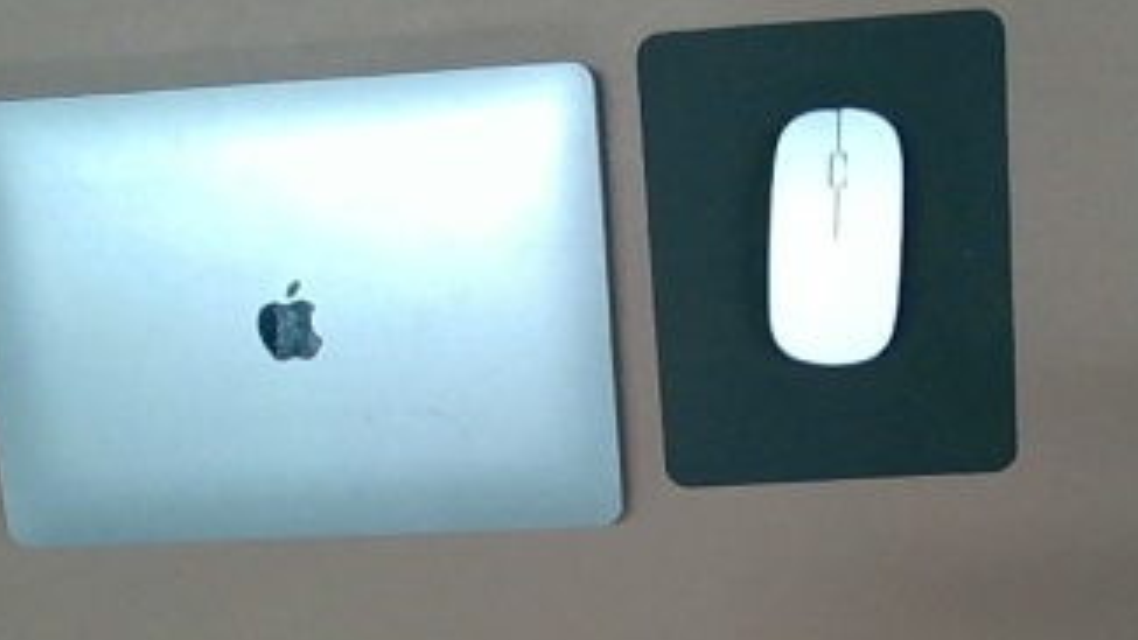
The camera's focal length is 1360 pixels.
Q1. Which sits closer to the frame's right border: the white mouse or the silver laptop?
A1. the white mouse

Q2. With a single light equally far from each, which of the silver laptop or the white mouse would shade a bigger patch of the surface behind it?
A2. the silver laptop

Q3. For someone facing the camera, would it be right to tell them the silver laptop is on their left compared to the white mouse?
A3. no

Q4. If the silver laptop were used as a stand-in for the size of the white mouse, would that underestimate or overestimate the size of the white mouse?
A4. overestimate

